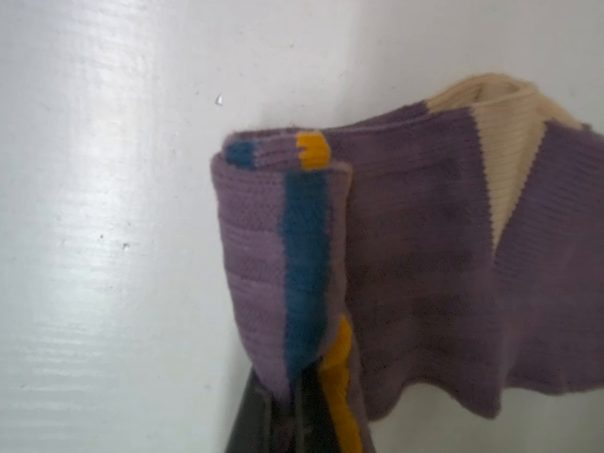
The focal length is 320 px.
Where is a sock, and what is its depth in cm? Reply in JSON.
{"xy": [472, 248], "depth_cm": 10.5}
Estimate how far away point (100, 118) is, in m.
0.097
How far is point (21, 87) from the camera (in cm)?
9.3
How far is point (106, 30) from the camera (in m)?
0.094
